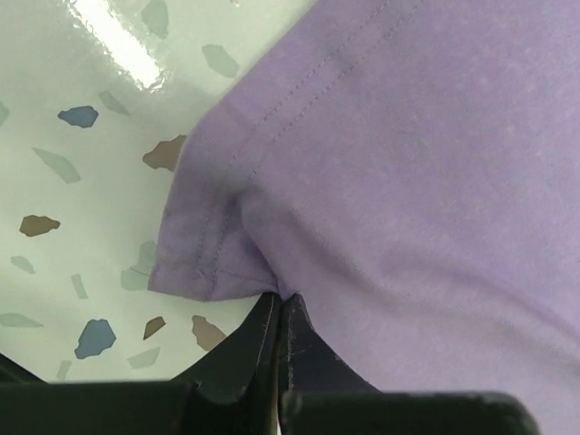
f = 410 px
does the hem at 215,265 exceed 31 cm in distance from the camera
No

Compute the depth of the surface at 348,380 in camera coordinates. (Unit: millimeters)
About 74 mm

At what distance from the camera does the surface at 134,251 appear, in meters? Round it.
About 0.15 m

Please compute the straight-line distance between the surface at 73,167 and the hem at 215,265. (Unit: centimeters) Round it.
About 6 cm

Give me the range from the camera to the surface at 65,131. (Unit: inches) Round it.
About 5 in

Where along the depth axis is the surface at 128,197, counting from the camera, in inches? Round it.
About 5 in

